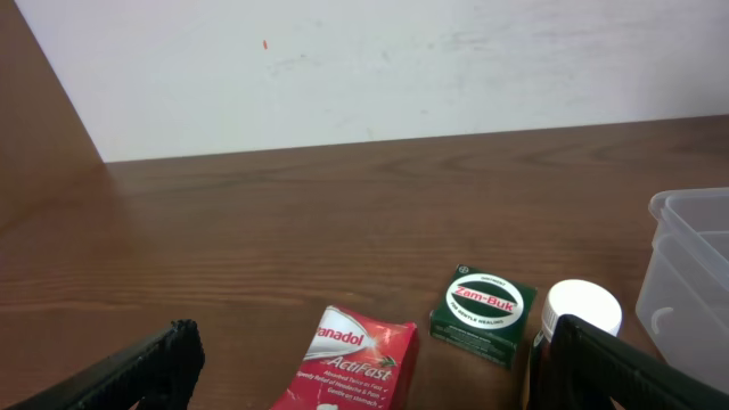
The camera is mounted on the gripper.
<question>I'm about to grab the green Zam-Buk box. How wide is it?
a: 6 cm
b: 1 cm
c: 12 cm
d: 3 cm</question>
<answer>a</answer>
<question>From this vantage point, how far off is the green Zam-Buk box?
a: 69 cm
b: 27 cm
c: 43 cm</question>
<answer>b</answer>
